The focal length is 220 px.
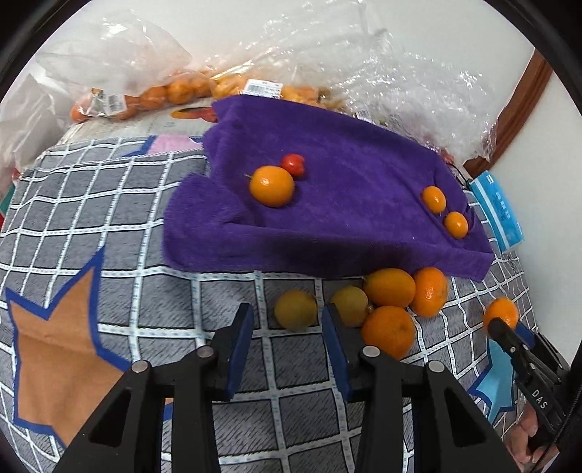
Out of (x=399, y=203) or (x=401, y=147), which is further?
(x=401, y=147)

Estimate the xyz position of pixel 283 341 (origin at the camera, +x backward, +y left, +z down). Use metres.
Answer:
(-0.130, 0.002, 0.055)

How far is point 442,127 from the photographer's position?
0.844 ft

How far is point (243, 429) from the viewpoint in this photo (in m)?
0.094

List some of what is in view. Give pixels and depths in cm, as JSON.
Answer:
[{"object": "small yellow-green fruit", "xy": [295, 309], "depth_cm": 12.7}, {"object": "purple towel", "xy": [327, 204], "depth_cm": 19.6}, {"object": "small red fruit", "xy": [293, 163], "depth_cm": 18.5}]

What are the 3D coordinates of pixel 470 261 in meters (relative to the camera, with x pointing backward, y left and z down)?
(-0.183, -0.200, 0.009)

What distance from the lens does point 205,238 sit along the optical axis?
11.6 centimetres

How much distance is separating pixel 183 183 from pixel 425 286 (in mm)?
182

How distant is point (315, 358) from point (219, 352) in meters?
0.074

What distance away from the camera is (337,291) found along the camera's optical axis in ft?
0.519

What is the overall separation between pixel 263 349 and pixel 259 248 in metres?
0.060

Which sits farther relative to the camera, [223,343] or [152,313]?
[152,313]

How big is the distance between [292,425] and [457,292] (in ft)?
0.707

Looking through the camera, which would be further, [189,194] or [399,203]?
[399,203]

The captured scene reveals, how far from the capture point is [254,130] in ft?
0.688

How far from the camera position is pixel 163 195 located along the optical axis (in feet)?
0.518

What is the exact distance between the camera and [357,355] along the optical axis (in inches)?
2.96

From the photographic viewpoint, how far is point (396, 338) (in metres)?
0.120
